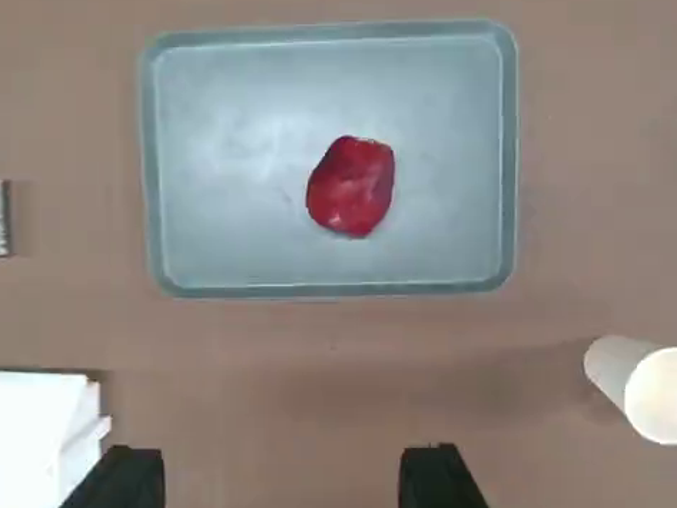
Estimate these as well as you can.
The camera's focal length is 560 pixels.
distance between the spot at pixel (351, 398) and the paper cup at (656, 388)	26.5 cm
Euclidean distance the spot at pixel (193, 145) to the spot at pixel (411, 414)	33.8 cm
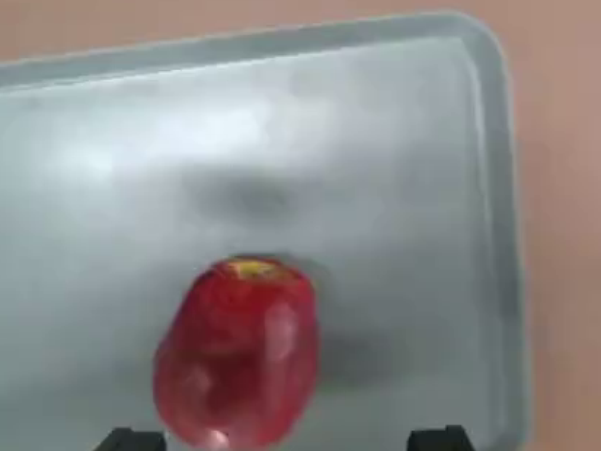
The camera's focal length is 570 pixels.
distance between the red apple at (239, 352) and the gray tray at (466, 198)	14.5 cm
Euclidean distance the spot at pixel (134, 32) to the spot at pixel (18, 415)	20.2 cm
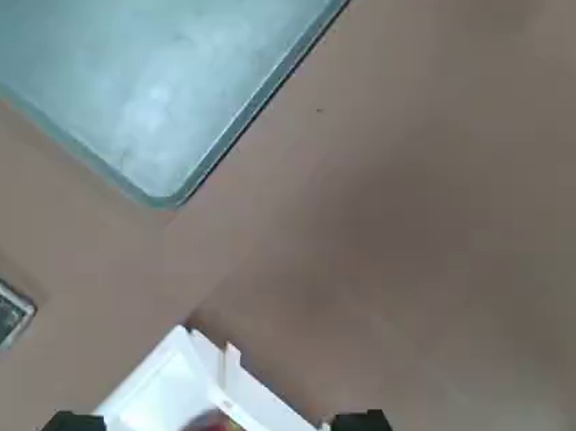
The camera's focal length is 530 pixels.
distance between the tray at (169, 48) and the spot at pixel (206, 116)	6.6 cm
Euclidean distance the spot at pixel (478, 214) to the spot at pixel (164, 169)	29.7 cm
